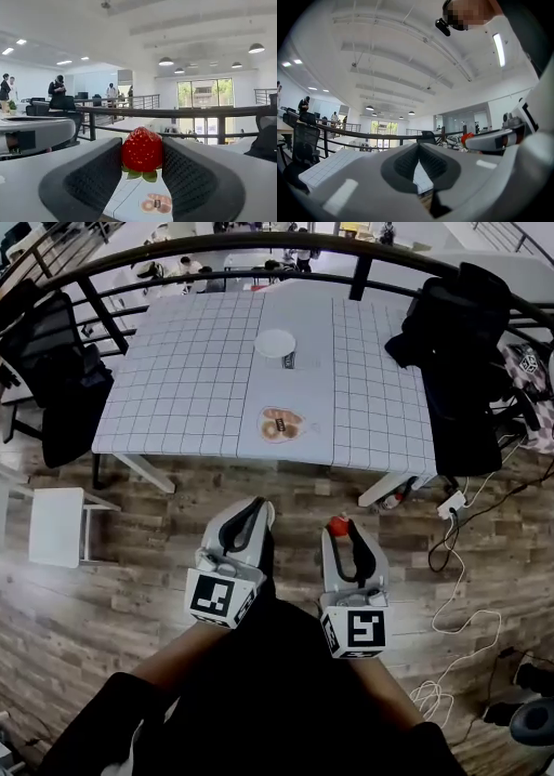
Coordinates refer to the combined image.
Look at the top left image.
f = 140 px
I want to know how far the strawberry at x=142, y=151 is from the camera. No need to be exact.
0.1 m
Tell me whether point x=52, y=136 is closer to the camera than point x=236, y=15. Answer yes or no.
Yes
Is point x=95, y=56 less than 6 m out from the lens? Answer yes or no.
Yes
